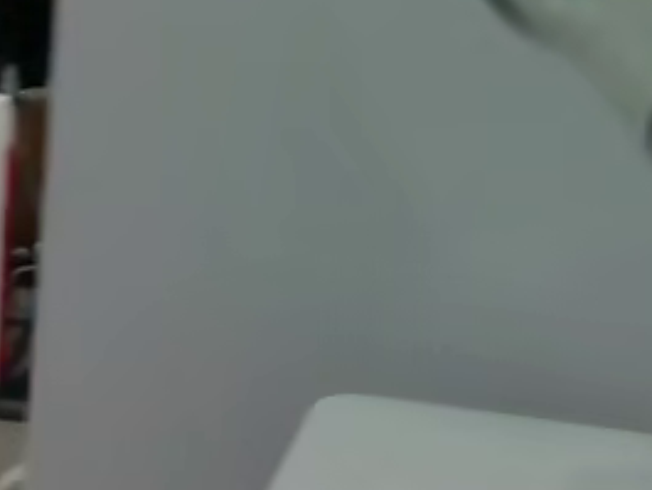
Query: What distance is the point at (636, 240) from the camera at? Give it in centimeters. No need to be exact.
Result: ~72cm.
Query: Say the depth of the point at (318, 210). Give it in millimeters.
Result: ~739mm.
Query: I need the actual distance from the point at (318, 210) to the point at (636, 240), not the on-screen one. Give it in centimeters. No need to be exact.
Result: ~16cm.
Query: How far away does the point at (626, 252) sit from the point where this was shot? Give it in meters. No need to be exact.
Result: ~0.72m.
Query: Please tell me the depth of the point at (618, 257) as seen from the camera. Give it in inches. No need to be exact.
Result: ~28in.
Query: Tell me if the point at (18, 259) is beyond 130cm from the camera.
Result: Yep.
